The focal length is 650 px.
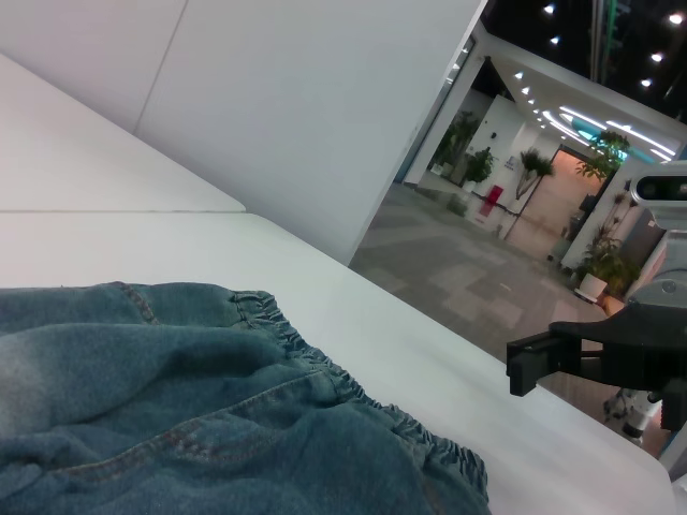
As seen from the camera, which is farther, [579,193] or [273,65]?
[579,193]

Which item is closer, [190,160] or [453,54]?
[453,54]

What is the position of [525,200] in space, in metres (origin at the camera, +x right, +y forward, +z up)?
(1.549, 5.388, 0.500)

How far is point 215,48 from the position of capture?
0.913 metres

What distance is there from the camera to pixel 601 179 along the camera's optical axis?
5179 mm

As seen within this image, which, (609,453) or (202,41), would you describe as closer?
(609,453)

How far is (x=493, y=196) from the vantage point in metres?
5.472

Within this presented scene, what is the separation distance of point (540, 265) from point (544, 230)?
293mm

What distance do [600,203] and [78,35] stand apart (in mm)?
4785

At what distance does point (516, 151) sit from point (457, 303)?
2533 millimetres

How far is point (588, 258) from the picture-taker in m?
5.167

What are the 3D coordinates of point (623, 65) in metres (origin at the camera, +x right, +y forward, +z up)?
(2.160, 4.983, 1.473)

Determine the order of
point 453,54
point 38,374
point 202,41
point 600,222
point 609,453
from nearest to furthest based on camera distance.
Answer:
point 38,374 < point 609,453 < point 453,54 < point 202,41 < point 600,222

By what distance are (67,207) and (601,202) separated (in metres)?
5.087

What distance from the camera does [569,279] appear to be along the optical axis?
17.233ft

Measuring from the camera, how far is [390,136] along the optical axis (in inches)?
33.11

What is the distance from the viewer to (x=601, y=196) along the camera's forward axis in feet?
16.751

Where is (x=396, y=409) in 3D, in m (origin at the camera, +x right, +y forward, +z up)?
(0.042, 0.454, -0.103)

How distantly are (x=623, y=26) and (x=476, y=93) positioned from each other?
1201mm

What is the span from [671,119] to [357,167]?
4876 mm

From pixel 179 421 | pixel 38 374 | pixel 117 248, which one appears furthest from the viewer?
pixel 117 248

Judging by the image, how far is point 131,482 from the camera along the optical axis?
0.295 m

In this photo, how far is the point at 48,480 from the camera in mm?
254
